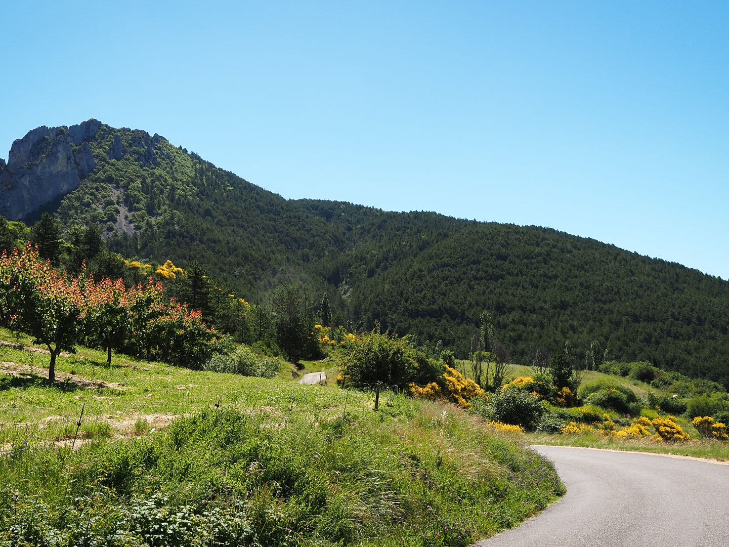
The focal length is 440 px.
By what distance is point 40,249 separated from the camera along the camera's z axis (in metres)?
63.0

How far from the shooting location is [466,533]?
7.72m

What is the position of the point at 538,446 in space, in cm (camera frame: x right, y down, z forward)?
(890, 896, 2332)

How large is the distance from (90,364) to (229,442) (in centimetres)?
1785

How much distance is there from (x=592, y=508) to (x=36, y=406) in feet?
45.5

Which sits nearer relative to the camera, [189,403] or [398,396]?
[189,403]

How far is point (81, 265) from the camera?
220 ft

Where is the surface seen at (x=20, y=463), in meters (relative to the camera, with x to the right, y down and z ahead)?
(-5.04, 2.78, 6.17)

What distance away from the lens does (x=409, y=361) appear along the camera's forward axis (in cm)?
1811

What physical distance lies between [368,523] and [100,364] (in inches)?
832

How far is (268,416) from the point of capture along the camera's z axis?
11264 millimetres

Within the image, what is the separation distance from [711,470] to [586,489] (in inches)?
212

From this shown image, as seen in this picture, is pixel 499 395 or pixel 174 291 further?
pixel 174 291

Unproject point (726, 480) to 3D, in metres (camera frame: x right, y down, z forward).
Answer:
(9.52, 5.48, 12.21)

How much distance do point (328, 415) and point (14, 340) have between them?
21634mm

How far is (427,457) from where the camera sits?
10.5 meters

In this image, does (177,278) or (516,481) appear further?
(177,278)

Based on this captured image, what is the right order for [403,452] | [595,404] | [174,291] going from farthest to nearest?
[174,291] → [595,404] → [403,452]

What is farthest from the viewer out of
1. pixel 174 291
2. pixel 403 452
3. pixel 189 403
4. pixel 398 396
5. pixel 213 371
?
pixel 174 291

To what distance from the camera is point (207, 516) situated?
5.95m

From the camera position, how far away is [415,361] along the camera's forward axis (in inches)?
732

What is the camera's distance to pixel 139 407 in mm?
12792

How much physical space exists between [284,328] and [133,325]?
49.5 meters
